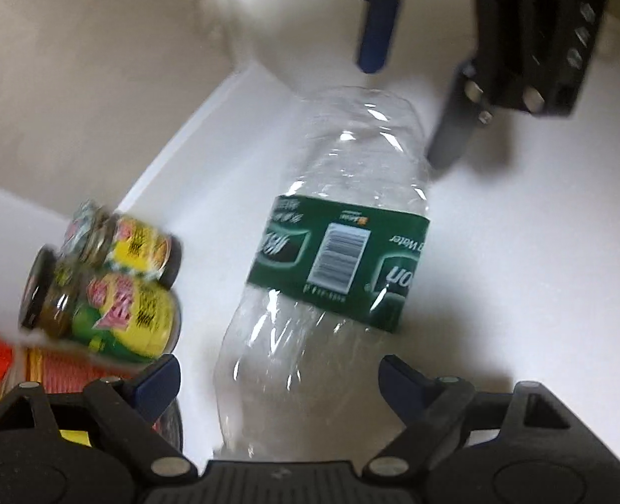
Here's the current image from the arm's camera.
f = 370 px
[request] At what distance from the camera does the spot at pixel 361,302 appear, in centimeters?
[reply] 16.6cm
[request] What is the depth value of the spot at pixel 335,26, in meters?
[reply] 0.297m
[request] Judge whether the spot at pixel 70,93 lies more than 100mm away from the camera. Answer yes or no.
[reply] Yes
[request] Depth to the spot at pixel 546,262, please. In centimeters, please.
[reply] 12.9cm
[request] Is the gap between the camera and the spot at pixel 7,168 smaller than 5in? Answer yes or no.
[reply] No
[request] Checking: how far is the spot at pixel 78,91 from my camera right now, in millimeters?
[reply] 228mm
